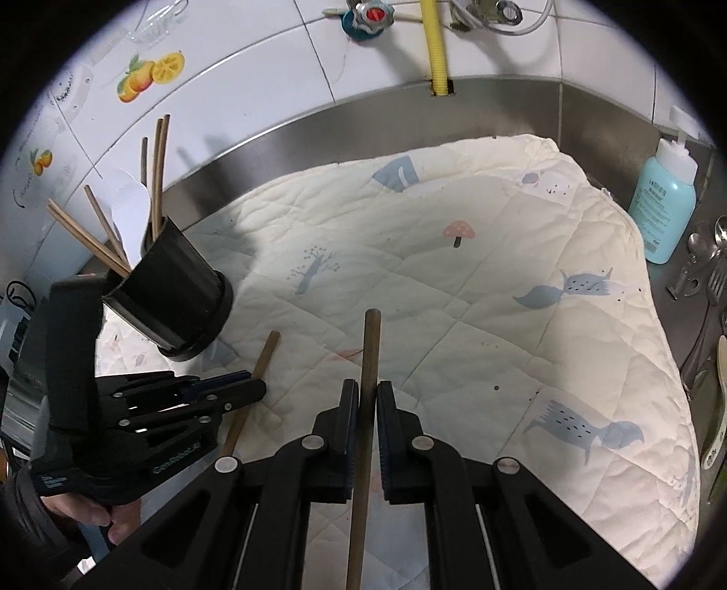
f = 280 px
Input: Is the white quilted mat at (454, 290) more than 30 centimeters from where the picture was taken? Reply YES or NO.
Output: NO
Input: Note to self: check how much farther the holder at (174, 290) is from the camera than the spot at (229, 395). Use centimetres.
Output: ~3.3 centimeters
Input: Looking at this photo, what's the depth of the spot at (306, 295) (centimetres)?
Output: ~23.7 centimeters
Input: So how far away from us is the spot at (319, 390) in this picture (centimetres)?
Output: ~18.6 centimeters
